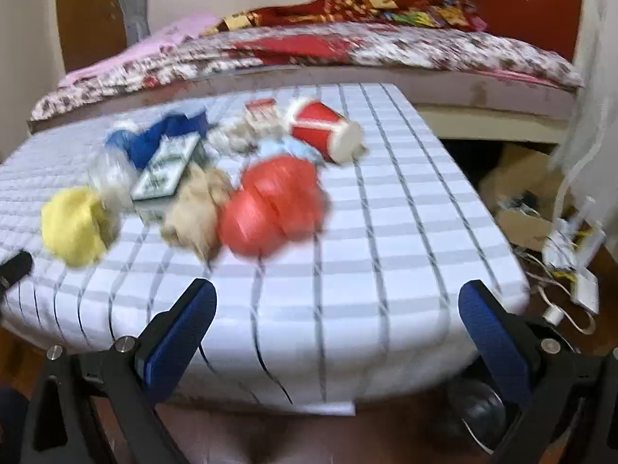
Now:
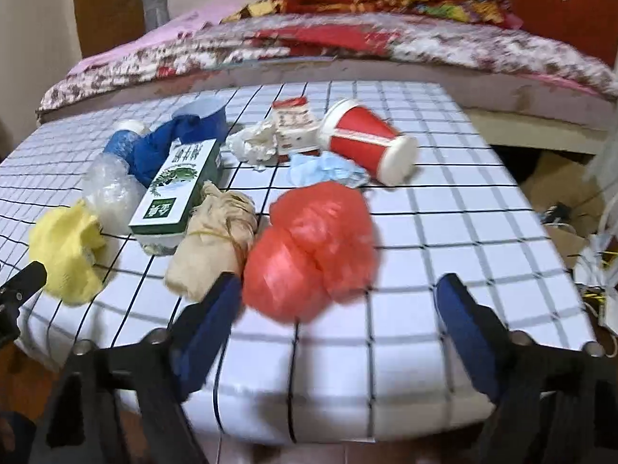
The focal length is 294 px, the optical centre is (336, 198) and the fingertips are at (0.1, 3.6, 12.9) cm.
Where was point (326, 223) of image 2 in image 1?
[282, 180]
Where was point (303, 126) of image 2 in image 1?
[271, 121]
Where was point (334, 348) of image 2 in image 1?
[289, 277]
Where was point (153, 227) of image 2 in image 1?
[151, 198]
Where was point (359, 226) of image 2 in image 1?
[308, 182]
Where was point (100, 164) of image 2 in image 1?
[103, 154]
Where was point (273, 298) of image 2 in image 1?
[242, 234]
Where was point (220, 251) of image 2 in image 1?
[204, 210]
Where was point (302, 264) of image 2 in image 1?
[264, 208]
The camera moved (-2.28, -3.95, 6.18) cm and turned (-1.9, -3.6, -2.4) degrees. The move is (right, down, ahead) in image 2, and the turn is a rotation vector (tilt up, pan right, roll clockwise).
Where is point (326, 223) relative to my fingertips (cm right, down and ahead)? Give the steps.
In image 1: (282, 180)
Lens distortion: small
With the camera's turn undone = (282, 180) rotated by (1.9, 3.6, 2.4) degrees = (302, 169)
Shift in y = 169 − 223 = -54 px
Pixels from centre = 169 − 198 = -29 px
Depth = (focal length × move down − pixels from centre × move ahead) / shift = (294 × (-3.95) − (-29) × 6.18) / (-54) = (-1161.3 − (-179.22)) / (-54) = -982.08 / (-54) = 18.2 cm
Right of the camera = (x − centre x) × depth / focal length = (326 − 336) × 18.2 / 294 = -0.6 cm
Down from the camera = (y − centre y) × depth / focal length = (223 − 198) × 18.2 / 294 = 1.5 cm
Offset = (right, down, depth) − fingertips = (-0.6, 1.5, 18.2) − (0.1, 3.6, 12.9) = (-0.7, -2.1, 5.3) cm
Is that point where the fingertips would close? no
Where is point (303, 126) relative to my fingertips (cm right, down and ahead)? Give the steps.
In image 1: (271, 121)
Lens distortion: too large to triangulate
Depth by eye ≈ 30.9 cm
Right of the camera ≈ -3.5 cm
Down from the camera ≈ -7.8 cm
Offset = (right, down, depth) − fingertips = (-3.5, -7.8, 30.9) − (0.1, 3.6, 12.9) = (-3.6, -11.4, 18.0) cm
Is that point where the fingertips would close? no
